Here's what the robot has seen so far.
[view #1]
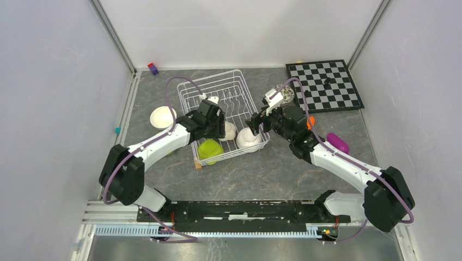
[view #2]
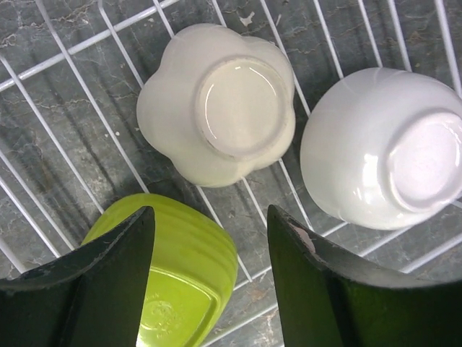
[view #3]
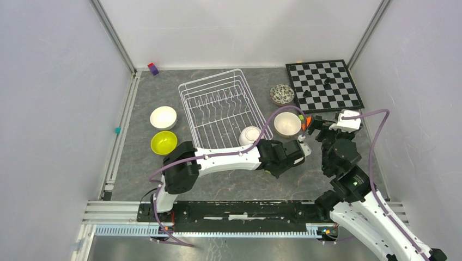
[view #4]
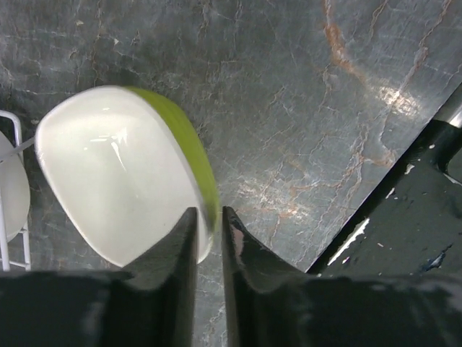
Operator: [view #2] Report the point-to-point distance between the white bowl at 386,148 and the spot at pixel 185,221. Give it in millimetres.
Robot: 121
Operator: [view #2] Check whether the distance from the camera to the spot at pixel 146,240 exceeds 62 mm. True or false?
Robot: true
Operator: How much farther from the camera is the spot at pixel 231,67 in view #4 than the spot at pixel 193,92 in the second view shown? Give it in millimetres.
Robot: 38
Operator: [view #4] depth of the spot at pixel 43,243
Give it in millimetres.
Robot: 239
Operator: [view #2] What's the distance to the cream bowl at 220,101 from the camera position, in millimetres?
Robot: 157
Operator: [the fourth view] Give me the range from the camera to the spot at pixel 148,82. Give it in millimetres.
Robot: 194
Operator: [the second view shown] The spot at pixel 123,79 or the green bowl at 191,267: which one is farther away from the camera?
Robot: spot at pixel 123,79
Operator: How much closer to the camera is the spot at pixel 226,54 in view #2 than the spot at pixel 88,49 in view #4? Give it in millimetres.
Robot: 33
